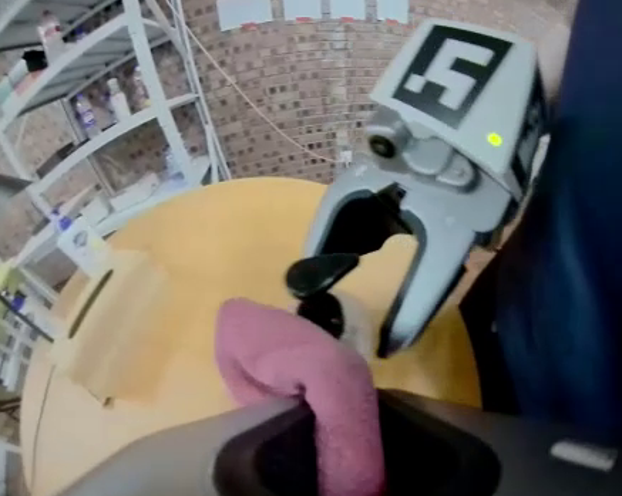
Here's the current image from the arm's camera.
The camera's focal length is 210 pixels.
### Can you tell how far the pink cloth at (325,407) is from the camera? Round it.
7 centimetres.

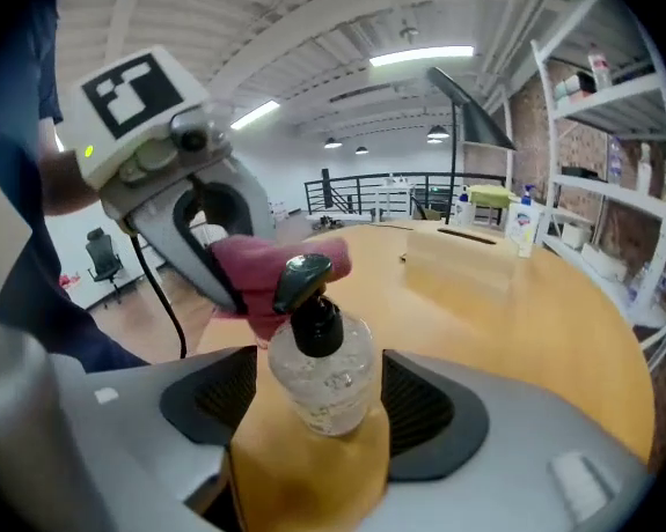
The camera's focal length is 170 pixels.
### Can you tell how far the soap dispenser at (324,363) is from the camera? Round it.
8 centimetres.

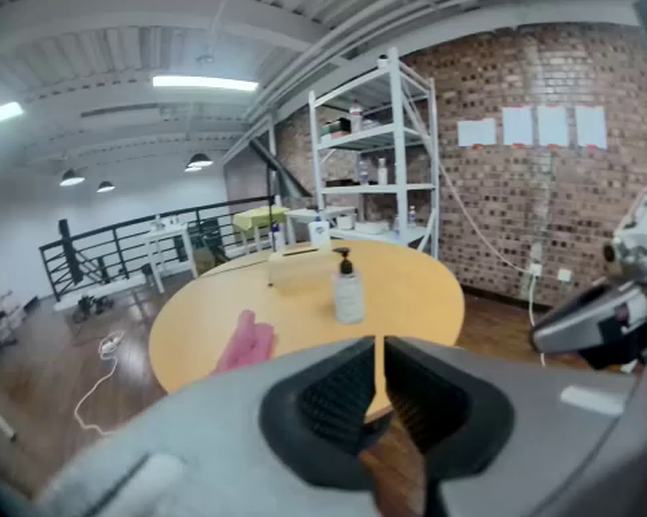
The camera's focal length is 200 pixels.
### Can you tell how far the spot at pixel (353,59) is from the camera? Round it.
168 centimetres.

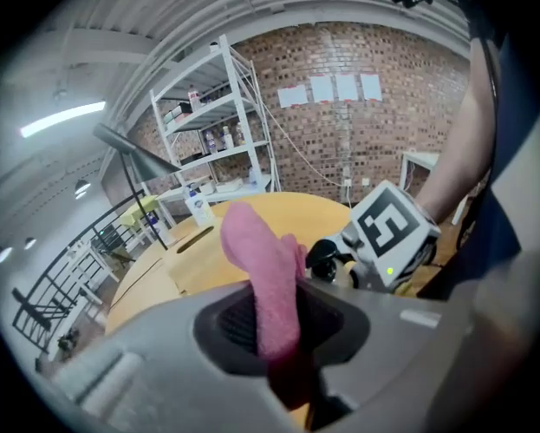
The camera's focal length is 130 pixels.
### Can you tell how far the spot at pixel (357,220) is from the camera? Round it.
13 centimetres.

